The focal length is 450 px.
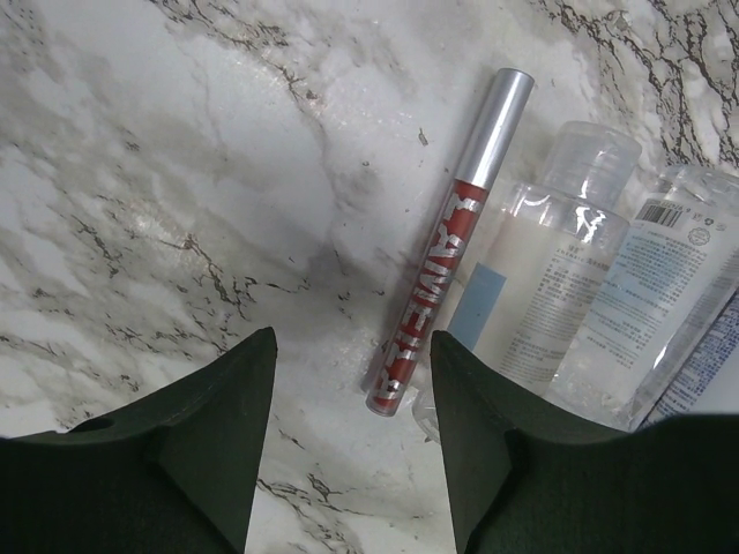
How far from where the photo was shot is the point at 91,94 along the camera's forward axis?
0.143 meters

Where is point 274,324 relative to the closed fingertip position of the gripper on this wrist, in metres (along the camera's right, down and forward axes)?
(-0.031, -0.003, 0.024)

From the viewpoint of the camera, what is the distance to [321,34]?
5.82 inches

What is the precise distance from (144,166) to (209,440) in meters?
0.105

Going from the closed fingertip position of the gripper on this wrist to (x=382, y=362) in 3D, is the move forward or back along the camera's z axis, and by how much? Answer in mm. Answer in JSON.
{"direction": "forward", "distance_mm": 30}

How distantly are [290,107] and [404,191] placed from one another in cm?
4.9

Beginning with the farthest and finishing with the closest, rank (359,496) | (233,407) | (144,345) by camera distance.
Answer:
(359,496) > (144,345) > (233,407)

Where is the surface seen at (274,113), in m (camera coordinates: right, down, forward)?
(-0.033, -0.057, 0.152)

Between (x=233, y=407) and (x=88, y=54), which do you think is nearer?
(x=233, y=407)

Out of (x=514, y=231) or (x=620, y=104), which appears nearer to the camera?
(x=514, y=231)

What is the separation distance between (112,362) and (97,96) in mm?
93

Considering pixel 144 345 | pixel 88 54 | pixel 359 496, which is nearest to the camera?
pixel 88 54

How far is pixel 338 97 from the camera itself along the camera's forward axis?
0.505ft

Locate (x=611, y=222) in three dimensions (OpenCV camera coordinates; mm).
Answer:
(74, -19, 141)

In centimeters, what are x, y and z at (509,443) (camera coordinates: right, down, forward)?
(2.0, 2.3, 6.5)

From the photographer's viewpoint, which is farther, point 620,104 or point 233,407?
point 620,104

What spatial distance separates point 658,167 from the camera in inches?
7.01

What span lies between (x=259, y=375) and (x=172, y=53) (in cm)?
10.6

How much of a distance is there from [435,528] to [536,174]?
16.5 cm

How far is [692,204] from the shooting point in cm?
15.2

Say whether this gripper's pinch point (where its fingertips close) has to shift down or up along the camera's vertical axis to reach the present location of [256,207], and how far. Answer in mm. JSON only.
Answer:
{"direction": "up", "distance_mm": 45}

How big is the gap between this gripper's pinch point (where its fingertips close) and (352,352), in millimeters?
33

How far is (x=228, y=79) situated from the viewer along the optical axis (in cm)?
14.7

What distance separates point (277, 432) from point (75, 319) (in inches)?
3.42

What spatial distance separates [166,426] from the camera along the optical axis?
0.072m

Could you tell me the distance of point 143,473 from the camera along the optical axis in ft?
0.204

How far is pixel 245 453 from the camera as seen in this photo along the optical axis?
0.363 feet
